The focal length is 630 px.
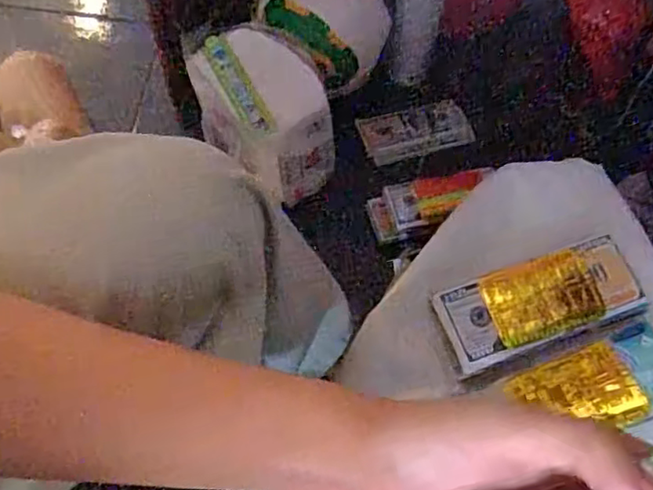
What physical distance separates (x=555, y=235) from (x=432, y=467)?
333mm

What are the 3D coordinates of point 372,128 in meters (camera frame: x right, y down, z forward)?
(0.068, -0.171, 0.918)

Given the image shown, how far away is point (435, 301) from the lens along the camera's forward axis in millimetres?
486

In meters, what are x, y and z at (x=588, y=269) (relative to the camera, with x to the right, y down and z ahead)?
(0.202, 0.019, 0.484)

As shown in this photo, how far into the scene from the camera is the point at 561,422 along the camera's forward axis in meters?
0.203

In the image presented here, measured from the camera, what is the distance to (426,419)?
22.1 cm

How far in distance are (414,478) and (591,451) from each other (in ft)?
0.198

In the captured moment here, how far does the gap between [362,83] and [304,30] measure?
149 millimetres

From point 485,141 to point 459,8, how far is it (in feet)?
0.627

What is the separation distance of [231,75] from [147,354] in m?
0.557

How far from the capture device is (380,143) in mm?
921

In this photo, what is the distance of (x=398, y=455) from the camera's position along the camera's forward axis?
21.9 cm

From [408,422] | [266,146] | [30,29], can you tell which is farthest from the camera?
[30,29]

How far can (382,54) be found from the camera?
885 mm

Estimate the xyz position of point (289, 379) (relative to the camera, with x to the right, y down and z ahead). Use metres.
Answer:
(-0.015, 0.053, 0.249)

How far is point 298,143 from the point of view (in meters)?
0.745

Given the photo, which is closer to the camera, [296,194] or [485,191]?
[485,191]

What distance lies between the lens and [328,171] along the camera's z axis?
2.757 feet

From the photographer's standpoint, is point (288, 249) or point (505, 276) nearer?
point (505, 276)

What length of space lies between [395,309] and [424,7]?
20.55 inches

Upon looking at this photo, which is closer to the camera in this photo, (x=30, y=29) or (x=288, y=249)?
(x=288, y=249)

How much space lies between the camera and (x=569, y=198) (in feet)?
1.686

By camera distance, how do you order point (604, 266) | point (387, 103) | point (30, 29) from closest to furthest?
point (604, 266) → point (387, 103) → point (30, 29)
